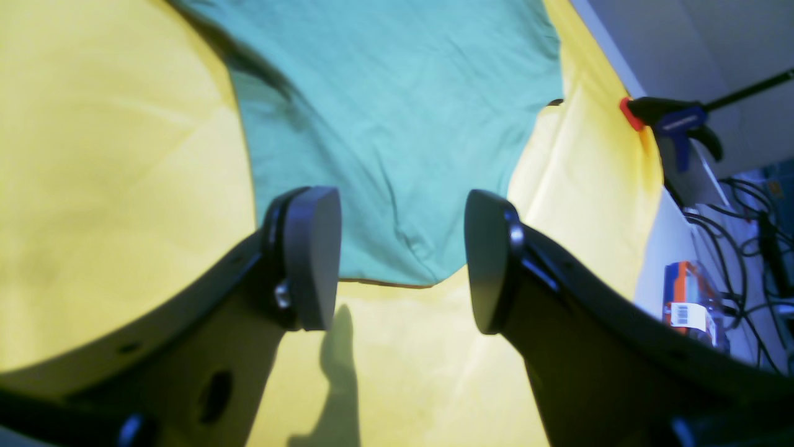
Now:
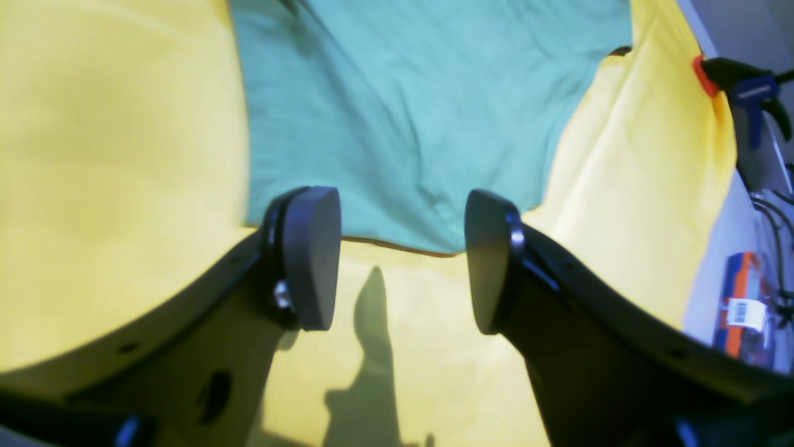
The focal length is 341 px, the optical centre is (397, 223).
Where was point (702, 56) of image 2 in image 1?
[628, 97]
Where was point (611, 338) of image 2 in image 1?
on the gripper
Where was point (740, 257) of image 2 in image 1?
[677, 266]
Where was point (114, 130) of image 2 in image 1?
[148, 207]
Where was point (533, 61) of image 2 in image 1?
[484, 117]
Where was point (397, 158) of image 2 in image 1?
[378, 210]
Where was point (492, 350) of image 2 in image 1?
[467, 365]
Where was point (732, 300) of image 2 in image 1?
[673, 304]
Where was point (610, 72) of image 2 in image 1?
[548, 121]
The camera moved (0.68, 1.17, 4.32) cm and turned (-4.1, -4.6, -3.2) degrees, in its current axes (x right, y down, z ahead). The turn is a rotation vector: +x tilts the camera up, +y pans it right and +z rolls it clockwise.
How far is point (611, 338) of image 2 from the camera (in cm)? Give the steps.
Match in image 1: it moves with the camera, so can't triangulate
Depth ≈ 5.8 cm
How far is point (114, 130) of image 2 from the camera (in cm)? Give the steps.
Match in image 1: (148, 207)
Lens distortion: small
Without the rotation = (148, 207) rotated by (4.1, 4.6, 3.2) degrees = (188, 171)
Shift in x = 188 - 114 = 74 px
Pixels from centre = 188 - 397 = -209 px
Depth = (focal length × move right - pixels from centre × move ahead) / shift = (341 × 0.68 - (-209) × 4.32) / 74 = (231.88 - (-902.88)) / 74 = 1134.76 / 74 = 15.3 cm
